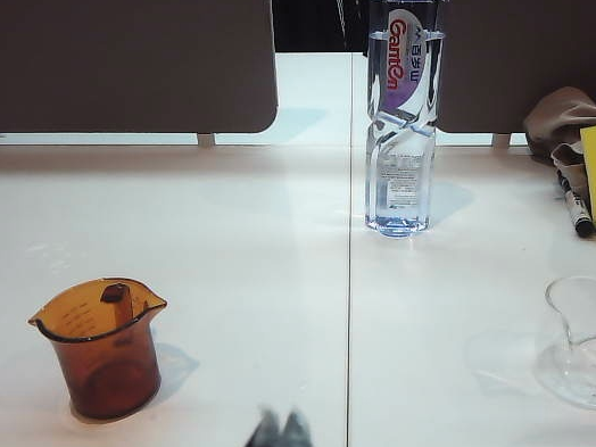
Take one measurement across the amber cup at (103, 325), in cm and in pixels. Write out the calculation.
Real size ≈ 8.1 cm
Edges: (82, 282), (143, 405)
Size in the image = √((143 − 82)² + (405 − 282)²) = 137 px
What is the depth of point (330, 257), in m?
0.451
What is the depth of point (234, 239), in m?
0.483
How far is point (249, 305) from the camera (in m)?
0.391
